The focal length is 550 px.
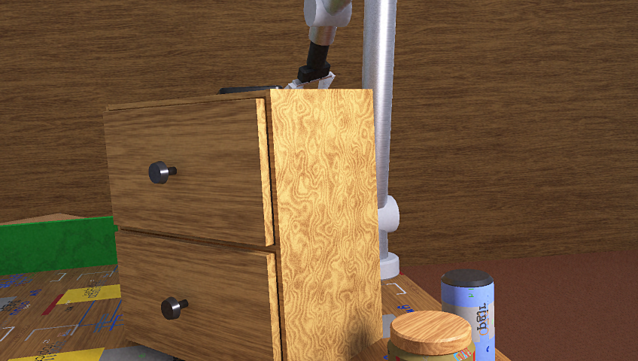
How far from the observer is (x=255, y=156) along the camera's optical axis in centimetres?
57.4

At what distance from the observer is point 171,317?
655mm

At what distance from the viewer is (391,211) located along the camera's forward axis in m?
1.01

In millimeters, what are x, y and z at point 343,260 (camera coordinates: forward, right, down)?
(677, 30, 98)

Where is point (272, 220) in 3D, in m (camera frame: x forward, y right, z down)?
(0.591, -0.050, 0.043)

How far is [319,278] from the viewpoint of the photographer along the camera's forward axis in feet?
2.10

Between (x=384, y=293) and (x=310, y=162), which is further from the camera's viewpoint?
(x=384, y=293)

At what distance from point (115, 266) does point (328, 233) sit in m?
0.74

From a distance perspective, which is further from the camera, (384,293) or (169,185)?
(384,293)

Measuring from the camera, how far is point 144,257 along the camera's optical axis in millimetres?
724

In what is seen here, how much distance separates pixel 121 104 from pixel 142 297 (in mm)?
259

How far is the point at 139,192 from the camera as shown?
0.71 m

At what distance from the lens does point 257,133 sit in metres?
0.57

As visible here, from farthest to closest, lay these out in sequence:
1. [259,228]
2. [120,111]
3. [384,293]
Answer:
[384,293] > [120,111] > [259,228]

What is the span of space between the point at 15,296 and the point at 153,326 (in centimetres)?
46.2

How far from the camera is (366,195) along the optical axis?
713mm

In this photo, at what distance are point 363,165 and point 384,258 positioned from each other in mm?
364

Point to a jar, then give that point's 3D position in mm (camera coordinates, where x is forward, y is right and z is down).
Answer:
(430,338), at (480, 97, 137)
